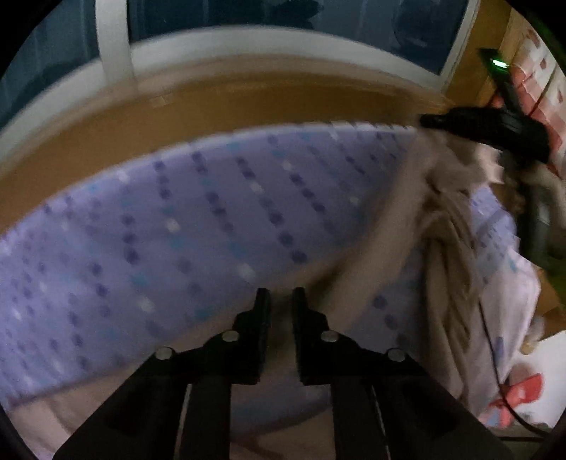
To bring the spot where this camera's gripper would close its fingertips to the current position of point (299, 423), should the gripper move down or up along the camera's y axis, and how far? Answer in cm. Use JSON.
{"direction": "down", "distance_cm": 9.1}

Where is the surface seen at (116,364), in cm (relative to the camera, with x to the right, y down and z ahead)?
(-12.7, 9.5, 10.8)

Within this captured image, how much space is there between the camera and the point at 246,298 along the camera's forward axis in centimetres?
15.0

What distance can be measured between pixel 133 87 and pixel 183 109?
0.298 ft

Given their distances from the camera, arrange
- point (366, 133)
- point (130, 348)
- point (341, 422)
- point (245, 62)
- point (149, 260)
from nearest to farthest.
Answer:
point (341, 422) < point (130, 348) < point (149, 260) < point (245, 62) < point (366, 133)

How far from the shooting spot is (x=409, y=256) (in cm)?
18.6

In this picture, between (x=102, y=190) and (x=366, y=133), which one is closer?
(x=102, y=190)

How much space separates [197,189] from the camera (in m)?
0.186

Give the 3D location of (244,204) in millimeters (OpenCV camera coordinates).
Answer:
(-33, -31, 186)

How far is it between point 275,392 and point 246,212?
0.469ft

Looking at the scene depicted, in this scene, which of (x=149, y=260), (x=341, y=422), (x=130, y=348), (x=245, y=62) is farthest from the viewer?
(x=245, y=62)

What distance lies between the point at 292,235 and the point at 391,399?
0.143m

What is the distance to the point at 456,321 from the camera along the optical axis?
0.138m

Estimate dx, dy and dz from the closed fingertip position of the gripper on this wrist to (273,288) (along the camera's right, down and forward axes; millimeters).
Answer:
(-7, 0, 24)

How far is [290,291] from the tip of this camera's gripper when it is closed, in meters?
0.023

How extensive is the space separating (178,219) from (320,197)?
13.0 cm

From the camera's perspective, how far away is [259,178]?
0.658 feet

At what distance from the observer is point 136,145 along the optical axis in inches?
6.89

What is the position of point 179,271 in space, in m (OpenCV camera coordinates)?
(-0.078, 0.023, 0.151)

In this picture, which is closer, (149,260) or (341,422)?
(341,422)

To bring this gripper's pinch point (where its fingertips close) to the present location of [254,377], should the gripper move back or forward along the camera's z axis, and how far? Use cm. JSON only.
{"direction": "back", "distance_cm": 6.6}

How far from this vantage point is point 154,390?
0.050 metres

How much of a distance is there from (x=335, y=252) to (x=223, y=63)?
26.4 centimetres

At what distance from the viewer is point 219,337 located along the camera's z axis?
3.25 inches

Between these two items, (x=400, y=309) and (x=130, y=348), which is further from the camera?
(x=400, y=309)

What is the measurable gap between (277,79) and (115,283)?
25.1 centimetres

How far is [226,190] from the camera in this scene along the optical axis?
190mm
